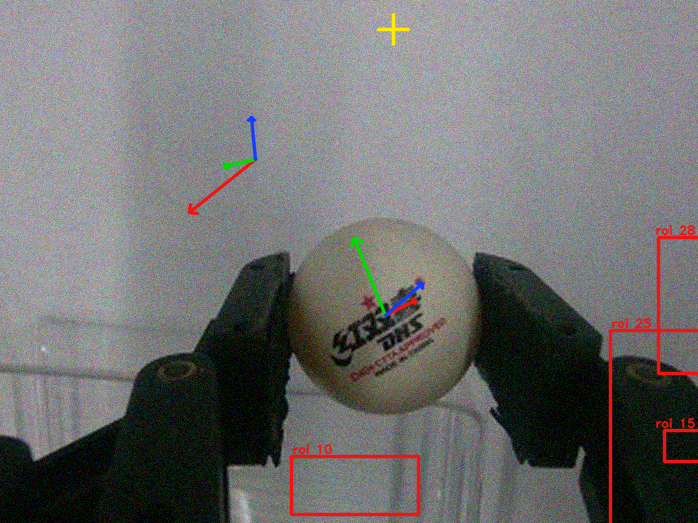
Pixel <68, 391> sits 11.3 inches from the camera.
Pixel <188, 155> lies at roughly 10.0 inches from the camera.
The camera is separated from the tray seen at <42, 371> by 11.3 inches.
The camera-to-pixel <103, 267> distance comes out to 10.7 inches.
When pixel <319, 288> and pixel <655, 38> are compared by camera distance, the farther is pixel <655, 38>.
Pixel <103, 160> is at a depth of 10.2 inches.
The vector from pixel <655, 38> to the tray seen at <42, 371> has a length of 14.9 inches.
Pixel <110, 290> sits 10.7 inches from the camera.
